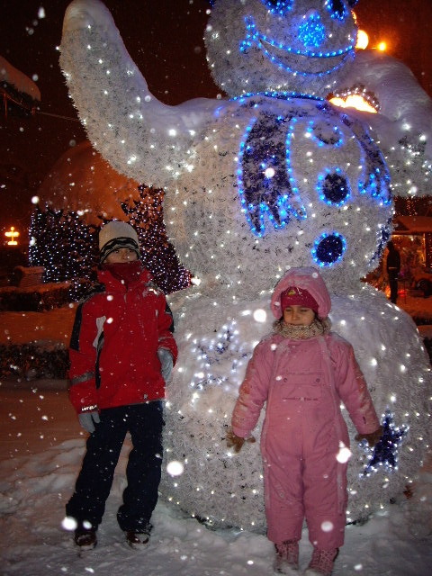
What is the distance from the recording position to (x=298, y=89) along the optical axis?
3127 mm

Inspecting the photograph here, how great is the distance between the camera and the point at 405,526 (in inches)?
110

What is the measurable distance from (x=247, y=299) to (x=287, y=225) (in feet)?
1.49

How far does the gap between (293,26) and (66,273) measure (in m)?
7.45

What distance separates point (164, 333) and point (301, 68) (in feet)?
5.68

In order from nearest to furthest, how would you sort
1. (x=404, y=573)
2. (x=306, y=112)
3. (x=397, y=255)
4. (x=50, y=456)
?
(x=404, y=573)
(x=306, y=112)
(x=50, y=456)
(x=397, y=255)

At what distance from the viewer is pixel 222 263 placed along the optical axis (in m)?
2.79

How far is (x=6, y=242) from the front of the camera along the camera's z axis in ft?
89.7

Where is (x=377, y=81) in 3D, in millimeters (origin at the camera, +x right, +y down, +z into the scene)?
(1081, -1382, 3461)

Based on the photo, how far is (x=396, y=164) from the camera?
10.5ft

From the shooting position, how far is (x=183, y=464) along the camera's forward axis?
267 cm

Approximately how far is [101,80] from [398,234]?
21761mm

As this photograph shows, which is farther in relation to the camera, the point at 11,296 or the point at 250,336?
the point at 11,296

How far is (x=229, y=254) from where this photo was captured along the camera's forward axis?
2754 mm

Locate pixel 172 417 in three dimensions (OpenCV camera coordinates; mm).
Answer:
(-229, 676, 2707)

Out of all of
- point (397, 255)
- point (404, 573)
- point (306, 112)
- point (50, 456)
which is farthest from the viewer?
point (397, 255)

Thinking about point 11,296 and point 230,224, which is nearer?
point 230,224

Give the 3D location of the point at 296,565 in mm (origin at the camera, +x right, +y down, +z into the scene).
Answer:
(382, 1316, 2451)

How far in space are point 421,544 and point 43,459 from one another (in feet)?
8.78

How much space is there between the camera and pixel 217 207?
8.97 feet

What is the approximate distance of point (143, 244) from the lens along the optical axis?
8.43m

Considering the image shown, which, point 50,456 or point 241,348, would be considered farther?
point 50,456

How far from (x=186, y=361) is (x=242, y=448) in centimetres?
53
